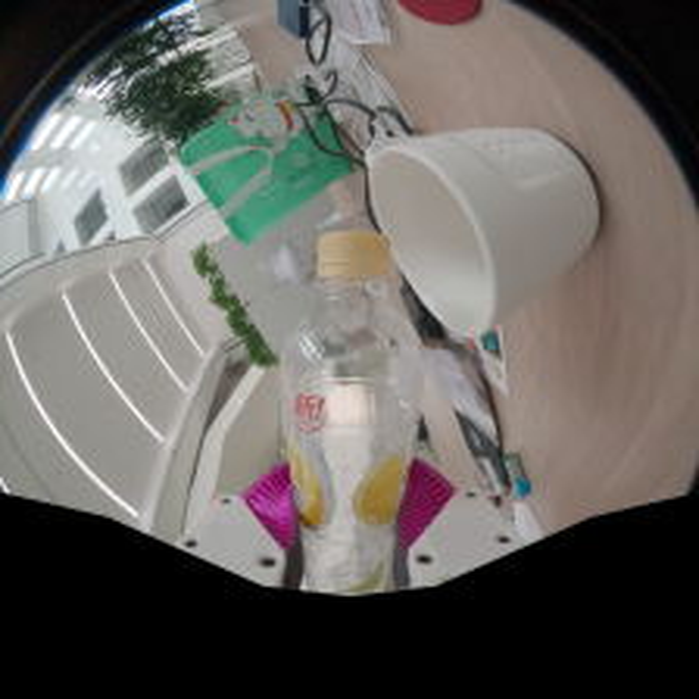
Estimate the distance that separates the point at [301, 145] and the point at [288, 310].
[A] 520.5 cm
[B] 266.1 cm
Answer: [B]
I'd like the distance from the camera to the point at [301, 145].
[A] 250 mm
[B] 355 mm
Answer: [B]
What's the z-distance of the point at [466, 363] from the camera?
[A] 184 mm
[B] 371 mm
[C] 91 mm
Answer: [B]
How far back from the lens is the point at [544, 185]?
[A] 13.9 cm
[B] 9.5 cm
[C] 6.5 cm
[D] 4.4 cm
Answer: [C]
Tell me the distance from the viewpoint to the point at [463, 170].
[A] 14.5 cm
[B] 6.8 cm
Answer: [B]
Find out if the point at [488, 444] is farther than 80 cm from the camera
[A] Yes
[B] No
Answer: [B]
